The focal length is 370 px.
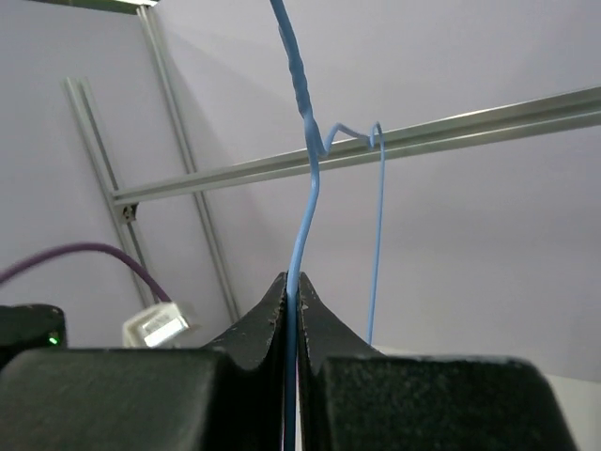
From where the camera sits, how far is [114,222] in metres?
0.769

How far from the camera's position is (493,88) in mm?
574

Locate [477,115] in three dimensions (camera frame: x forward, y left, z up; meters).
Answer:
(0.327, -0.158, 0.102)

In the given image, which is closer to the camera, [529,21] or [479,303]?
[529,21]

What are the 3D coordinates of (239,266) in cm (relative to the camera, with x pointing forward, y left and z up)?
(109.5, 18.0, -11.2)

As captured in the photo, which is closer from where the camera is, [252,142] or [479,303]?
[479,303]

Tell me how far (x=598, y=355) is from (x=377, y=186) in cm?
48.6

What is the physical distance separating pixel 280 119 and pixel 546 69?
49.4 cm

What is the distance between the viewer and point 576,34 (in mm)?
499

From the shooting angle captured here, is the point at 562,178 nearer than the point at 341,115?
Yes

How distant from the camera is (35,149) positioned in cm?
74.1

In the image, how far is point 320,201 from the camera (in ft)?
2.796

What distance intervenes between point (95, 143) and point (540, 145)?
814 millimetres

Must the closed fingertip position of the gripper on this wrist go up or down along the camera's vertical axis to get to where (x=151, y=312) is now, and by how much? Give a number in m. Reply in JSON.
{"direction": "down", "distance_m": 0.044}

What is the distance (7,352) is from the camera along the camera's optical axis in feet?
0.770

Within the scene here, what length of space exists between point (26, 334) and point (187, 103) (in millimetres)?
836

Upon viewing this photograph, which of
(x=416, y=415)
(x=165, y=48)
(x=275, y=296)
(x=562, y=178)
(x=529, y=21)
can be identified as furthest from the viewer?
(x=165, y=48)

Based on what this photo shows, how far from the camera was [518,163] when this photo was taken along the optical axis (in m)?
0.599

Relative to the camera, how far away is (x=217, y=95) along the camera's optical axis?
0.897 meters

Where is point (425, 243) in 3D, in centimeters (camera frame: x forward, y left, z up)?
(73.9, -25.2, -3.1)

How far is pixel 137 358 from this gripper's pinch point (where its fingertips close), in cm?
11.6

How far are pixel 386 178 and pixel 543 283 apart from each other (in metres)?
0.336

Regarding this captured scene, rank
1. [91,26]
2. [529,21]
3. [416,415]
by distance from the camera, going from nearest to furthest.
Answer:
[416,415] < [529,21] < [91,26]

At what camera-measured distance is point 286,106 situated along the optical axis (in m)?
0.795

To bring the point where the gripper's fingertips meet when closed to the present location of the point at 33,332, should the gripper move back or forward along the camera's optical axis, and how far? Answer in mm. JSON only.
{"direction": "forward", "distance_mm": 96}

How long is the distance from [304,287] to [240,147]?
82.4cm

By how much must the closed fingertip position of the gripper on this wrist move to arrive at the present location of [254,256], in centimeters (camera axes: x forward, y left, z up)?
(89.6, 12.8, -5.7)
